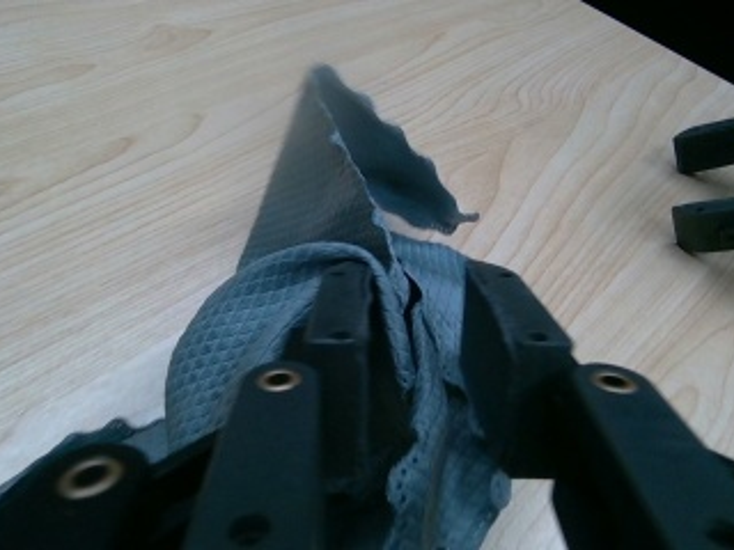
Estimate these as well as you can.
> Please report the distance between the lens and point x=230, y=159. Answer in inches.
roughly 8.5 inches
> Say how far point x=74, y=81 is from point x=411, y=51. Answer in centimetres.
roughly 18.5 centimetres
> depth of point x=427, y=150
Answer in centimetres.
roughly 24.6 centimetres
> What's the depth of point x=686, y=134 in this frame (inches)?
roughly 10.4 inches
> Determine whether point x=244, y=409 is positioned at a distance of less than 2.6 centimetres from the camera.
nope
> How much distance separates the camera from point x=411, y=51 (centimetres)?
roughly 30.3 centimetres
